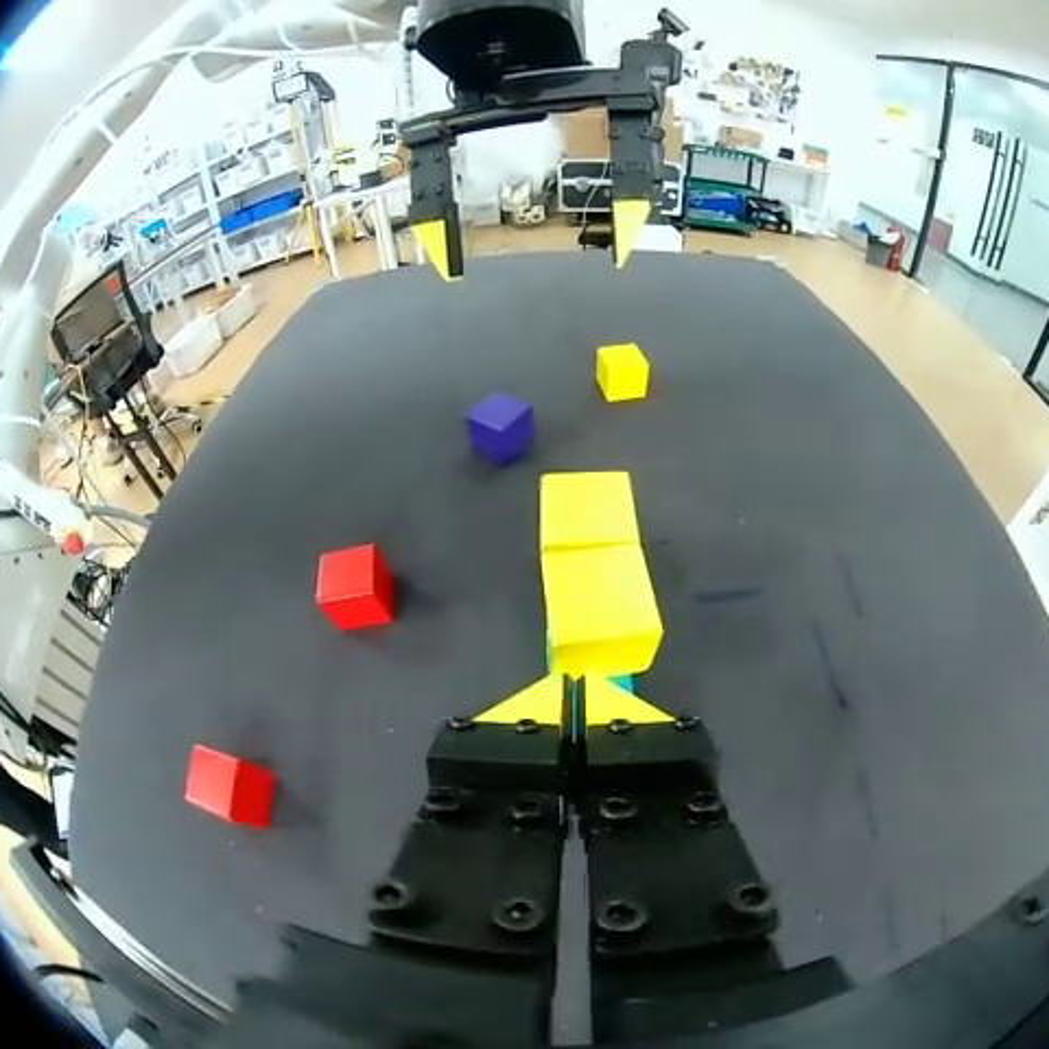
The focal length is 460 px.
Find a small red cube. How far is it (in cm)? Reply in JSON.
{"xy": [355, 580], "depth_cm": 19.6}
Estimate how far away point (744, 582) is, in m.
0.233
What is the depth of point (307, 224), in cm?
300.2
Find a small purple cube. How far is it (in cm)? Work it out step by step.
Pixel: (501, 420)
Edge pixels: (499, 394), (499, 464)
Span in pixels = 464 − 394 = 70 px
True span ≈ 4.5 cm
Distance from the camera = focal length × true span ÷ span in pixels = 460 × 4.5 ÷ 70 = 29.6 cm
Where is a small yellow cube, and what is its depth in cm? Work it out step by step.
Pixel: (584, 508)
Edge pixels: (540, 512), (634, 512)
Span in pixels = 634 − 540 = 94 px
True span ≈ 3.0 cm
Distance from the camera = focal length × true span ÷ span in pixels = 460 × 3.0 ÷ 94 = 14.7 cm
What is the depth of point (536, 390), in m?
0.343
